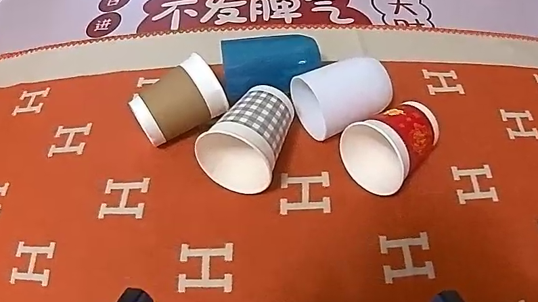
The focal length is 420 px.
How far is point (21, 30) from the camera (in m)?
0.56
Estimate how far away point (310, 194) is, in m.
0.39
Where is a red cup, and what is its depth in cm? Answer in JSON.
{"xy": [389, 153], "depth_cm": 36.2}
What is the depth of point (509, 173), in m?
0.41
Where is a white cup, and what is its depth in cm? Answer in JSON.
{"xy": [340, 96], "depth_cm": 39.7}
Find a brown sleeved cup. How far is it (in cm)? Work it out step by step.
Pixel: (177, 106)
Edge pixels: (140, 128), (218, 77)
Size in pixels = sqrt((218 - 140)^2 + (128 - 77)^2) = 93 px
Real size: about 9.0 cm
Distance = focal length * real size / size in pixels = 420 * 9.0 / 93 = 40.6 cm
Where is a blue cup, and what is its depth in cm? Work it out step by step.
Pixel: (269, 59)
Edge pixels: (223, 71), (320, 59)
Size in pixels = sqrt((320 - 223)^2 + (71 - 59)^2) = 98 px
Real size: about 10.3 cm
Distance = focal length * real size / size in pixels = 420 * 10.3 / 98 = 44.1 cm
